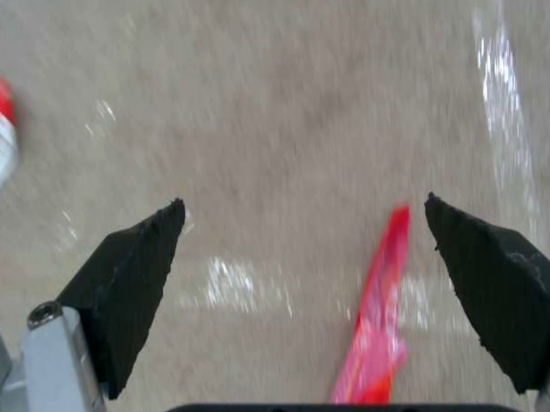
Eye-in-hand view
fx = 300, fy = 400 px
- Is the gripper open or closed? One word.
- Open
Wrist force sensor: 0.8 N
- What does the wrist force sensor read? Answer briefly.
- 0.8 N
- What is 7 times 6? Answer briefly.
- 42
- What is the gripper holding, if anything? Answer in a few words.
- Nothing
- If I'm looking through this camera, how far away is the wrapper seen at (377, 321), in millimeters? A rough figure will do. Answer in a sentence.
- In this image, the depth of the wrapper seen at (377, 321) is roughly 287 mm.
- Looking at this photo, what's the depth of the spot at pixel (197, 170), in millimeters? A rough figure will do. Answer in a sentence.
- The range from the camera to the spot at pixel (197, 170) is 402 mm.
- dist the spot at pixel (110, 47) to the spot at pixel (380, 359), in millimeters? A rough figure will do. Answer in a sentence.
- Taking depth into account, the spot at pixel (110, 47) and the spot at pixel (380, 359) are 525 mm apart.
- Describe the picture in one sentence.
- Two black gripper fingers are spread above a beige surface with shiny clear strips, with a shiny pinkish-red item near the bottom and a red and white item at the left edge.
